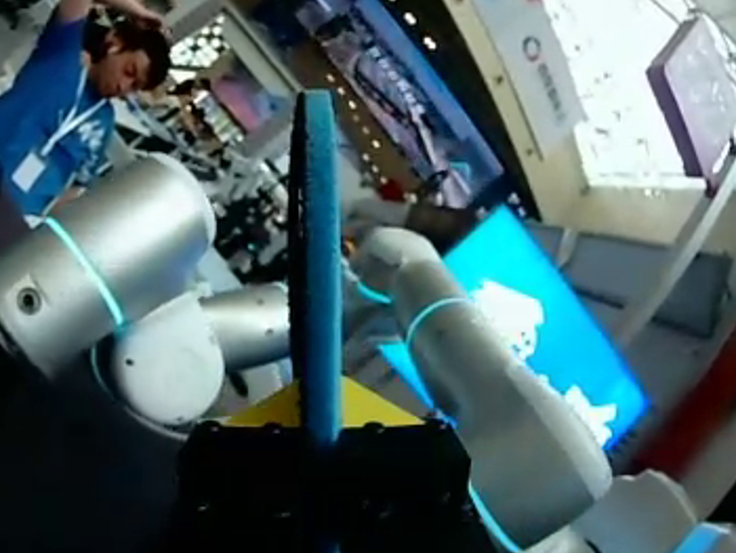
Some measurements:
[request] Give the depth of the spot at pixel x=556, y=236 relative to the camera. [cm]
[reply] 393.1
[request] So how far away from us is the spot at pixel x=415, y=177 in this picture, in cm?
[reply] 772.7
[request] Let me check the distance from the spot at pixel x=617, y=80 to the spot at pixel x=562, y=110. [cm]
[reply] 126.8
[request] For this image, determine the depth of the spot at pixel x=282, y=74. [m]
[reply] 7.147
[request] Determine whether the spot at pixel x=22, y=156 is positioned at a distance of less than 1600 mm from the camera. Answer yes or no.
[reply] yes
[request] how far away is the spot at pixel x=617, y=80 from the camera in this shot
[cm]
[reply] 596.3
